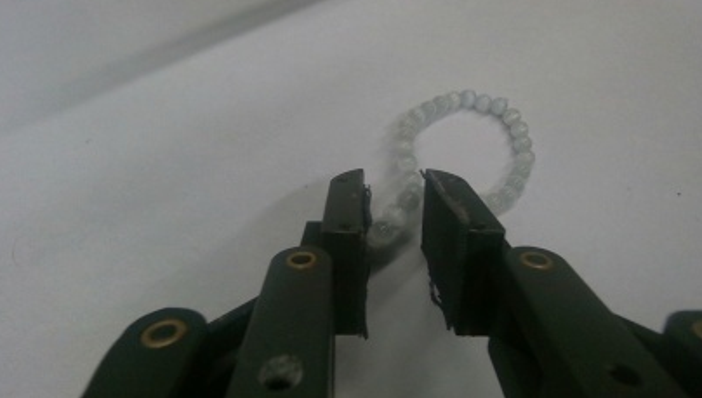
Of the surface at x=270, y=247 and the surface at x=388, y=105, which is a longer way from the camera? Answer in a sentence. Of the two, the surface at x=270, y=247 and the surface at x=388, y=105, the farther is the surface at x=388, y=105.
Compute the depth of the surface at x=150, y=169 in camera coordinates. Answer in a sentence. Along the camera's viewing axis, the surface at x=150, y=169 is 118 mm out.
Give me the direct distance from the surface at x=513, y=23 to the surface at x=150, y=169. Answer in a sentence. The surface at x=513, y=23 and the surface at x=150, y=169 sit about 155 mm from each other.
